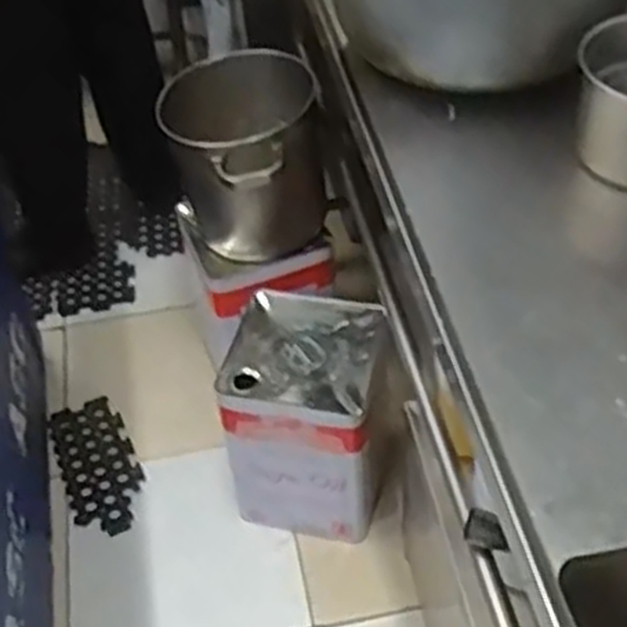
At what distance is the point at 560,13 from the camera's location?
1004 millimetres

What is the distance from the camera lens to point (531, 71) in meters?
1.074

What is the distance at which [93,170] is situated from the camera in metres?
2.202

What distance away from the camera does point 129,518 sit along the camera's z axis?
1.637 metres

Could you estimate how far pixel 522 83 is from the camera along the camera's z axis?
106.3 centimetres

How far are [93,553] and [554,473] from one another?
1.044m

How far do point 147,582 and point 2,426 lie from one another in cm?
36.5

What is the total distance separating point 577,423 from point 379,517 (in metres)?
0.855

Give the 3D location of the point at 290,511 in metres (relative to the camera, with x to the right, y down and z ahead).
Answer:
(-0.038, 0.329, 1.543)

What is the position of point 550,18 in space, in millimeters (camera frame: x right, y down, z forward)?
(252, -314, 1013)

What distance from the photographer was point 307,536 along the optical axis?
1573 mm

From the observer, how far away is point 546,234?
109.3 cm

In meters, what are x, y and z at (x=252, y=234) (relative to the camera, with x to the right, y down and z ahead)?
(-0.100, -0.127, 1.520)

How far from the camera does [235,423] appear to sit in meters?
1.447

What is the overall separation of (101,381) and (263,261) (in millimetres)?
544

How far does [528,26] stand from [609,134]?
0.481 ft

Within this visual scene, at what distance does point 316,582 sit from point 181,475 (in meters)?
0.332

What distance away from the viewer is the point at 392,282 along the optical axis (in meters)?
1.239
